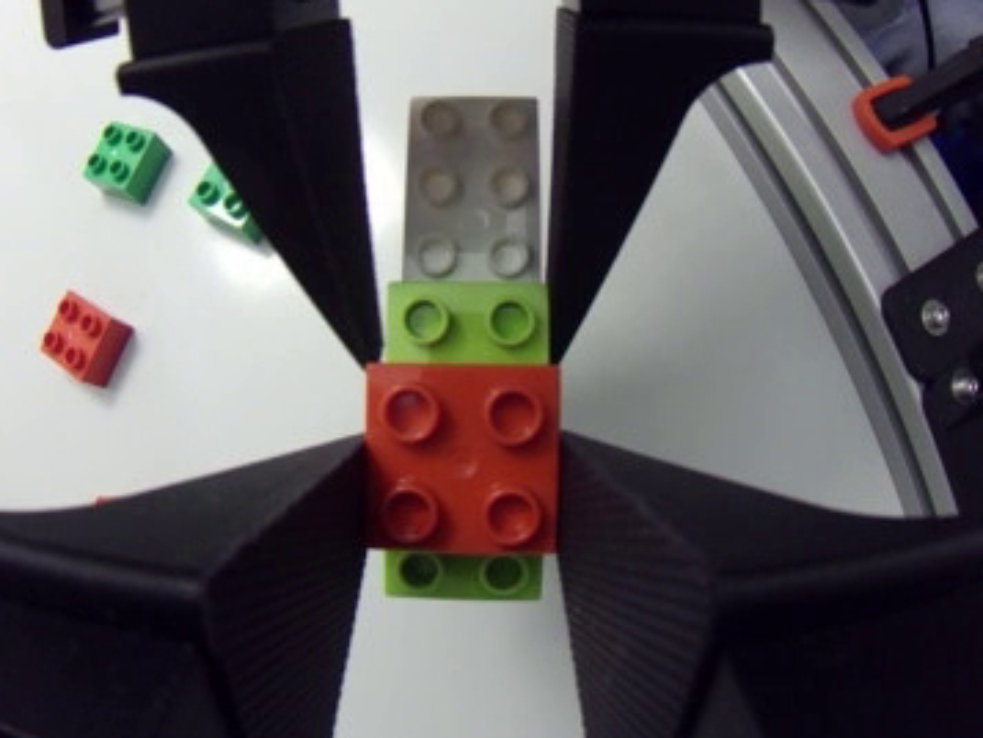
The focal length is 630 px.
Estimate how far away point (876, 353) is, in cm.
20.0
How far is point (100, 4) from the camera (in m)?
0.104
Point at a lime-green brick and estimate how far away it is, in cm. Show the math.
Location: (458, 323)
Edges: (386, 322), (546, 322)
Size in the image = 546 − 386 = 160 px
Actual size ≈ 3.1 cm
Depth = focal length × actual size ÷ size in the image = 630 × 3.1 ÷ 160 = 12.2 cm
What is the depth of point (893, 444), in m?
0.203
